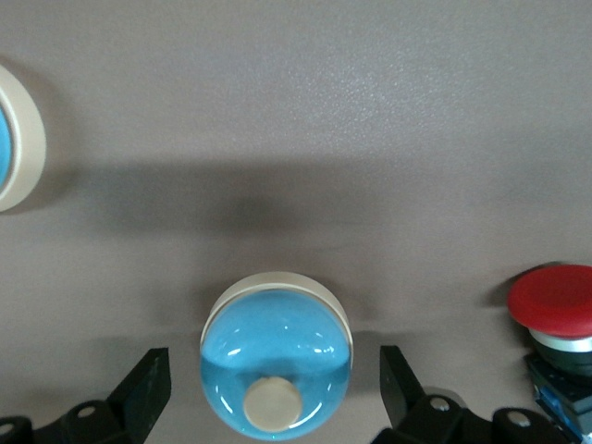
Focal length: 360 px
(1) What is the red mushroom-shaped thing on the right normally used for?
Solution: Pressing, often as an emergency stop
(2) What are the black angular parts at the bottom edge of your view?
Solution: Your gripper's fingers
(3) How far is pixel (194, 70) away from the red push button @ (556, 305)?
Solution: 6.3 inches
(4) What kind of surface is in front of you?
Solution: A plain, smooth grey surface
